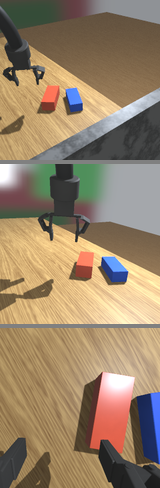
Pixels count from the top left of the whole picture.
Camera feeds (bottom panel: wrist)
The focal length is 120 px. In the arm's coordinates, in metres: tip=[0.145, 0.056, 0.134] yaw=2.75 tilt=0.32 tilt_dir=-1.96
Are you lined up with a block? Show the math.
Block: pixel (109, 410)
Going straight down, the gripper lands at: (63, 429)
Error right in the image ≈ 0.074 m
Error up in the image ≈ 0.040 m
Image right, in the arm's axes = (cos(yaw), sin(yaw)) = (cos(2.75), sin(2.75)) = (-0.924, 0.382)
Image up, in the arm's axes = (-sin(yaw), cos(yaw)) = (-0.382, -0.924)
Move = error right * image right + error up * image up = 0.074 * (-0.924, 0.382) + 0.040 * (-0.382, -0.924) = (-0.084, -0.009) m
Goal = tip + move = (0.145, 0.056) + (-0.084, -0.009) = (0.061, 0.047) m
Distance to move = sqrt((-0.084)^2 + (-0.009)^2) = 0.084 m
Lined up (within 0.02 m)? 0.084 >= 0.02, so no
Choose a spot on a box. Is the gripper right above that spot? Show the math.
Box: pixel (159, 426)
Going straight down, the gripper lands at: (63, 429)
Error right in the image ≈ 0.157 m
Error up in the image ≈ 0.015 m
Image right, in the arm's axes = (cos(yaw), sin(yaw)) = (cos(2.75), sin(2.75)) = (-0.924, 0.382)
Image up, in the arm's axes = (-sin(yaw), cos(yaw)) = (-0.382, -0.924)
Move = error right * image right + error up * image up = 0.157 * (-0.924, 0.382) + 0.015 * (-0.382, -0.924) = (-0.151, 0.046) m
Goal = tip + move = (0.145, 0.056) + (-0.151, 0.046) = (-0.006, 0.102) m
Distance to move = sqrt((-0.151)^2 + 0.046^2) = 0.158 m
Lined up (within 0.02 m)? 0.158 >= 0.02, so no
